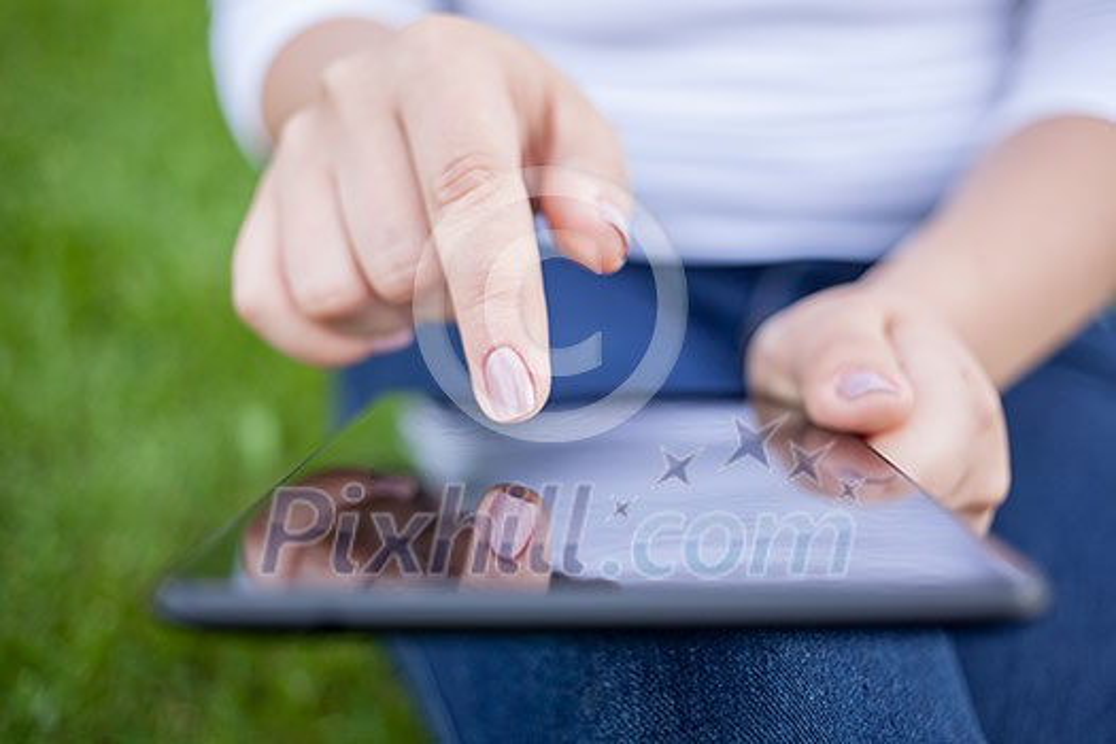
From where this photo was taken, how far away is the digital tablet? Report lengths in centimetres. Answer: Approx. 42.6 cm
